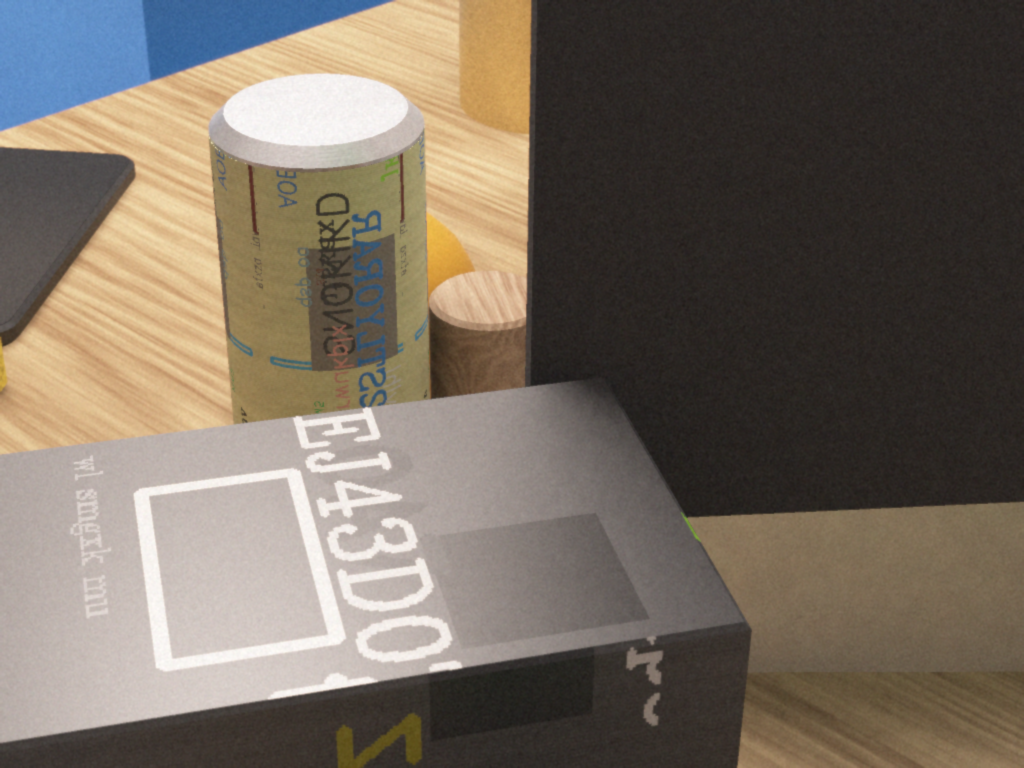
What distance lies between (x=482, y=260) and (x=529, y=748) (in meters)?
0.44

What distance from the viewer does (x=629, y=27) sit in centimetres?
24.7

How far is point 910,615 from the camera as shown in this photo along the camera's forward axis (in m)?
0.45

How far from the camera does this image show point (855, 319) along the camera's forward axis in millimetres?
276

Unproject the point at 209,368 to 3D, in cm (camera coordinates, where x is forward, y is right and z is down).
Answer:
(58.2, -10.1, -0.5)

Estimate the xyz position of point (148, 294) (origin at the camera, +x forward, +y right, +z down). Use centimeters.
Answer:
(62.6, -13.0, -3.2)

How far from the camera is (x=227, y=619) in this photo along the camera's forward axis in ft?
0.72

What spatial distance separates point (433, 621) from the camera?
0.718ft

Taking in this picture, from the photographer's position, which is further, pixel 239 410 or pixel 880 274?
pixel 239 410

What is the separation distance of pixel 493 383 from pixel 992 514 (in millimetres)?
132

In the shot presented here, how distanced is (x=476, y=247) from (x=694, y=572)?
440mm

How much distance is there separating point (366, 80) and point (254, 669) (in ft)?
0.85

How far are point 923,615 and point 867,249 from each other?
0.658 feet

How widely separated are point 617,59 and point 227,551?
8.8cm

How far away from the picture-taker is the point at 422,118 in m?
0.43

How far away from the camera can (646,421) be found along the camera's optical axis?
282mm

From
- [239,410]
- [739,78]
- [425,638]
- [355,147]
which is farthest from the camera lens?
[239,410]

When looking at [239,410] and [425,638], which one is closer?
[425,638]

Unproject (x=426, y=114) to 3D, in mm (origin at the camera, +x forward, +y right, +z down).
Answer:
(767, -37, -118)

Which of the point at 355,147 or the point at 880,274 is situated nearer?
the point at 880,274

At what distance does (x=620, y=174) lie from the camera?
0.26m

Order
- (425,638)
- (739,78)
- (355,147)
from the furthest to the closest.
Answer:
1. (355,147)
2. (739,78)
3. (425,638)

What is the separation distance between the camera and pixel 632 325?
27.2cm
